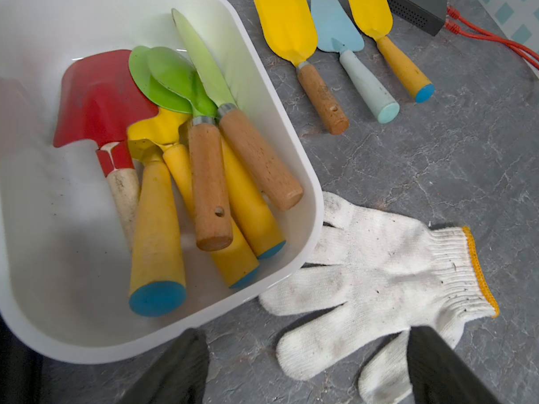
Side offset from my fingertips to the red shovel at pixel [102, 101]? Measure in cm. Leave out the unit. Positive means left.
+14.2
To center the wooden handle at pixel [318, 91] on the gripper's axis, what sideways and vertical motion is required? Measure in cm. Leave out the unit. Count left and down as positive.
[-1.5, -2.7]
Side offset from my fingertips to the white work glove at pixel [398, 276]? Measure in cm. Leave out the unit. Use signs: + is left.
-8.0
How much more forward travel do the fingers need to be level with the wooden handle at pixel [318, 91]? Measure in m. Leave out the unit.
0.234
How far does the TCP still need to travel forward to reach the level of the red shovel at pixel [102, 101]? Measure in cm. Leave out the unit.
14.8
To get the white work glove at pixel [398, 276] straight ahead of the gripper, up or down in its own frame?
down
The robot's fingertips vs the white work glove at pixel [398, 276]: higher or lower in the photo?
lower
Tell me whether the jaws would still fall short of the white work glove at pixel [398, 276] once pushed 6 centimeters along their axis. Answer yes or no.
yes
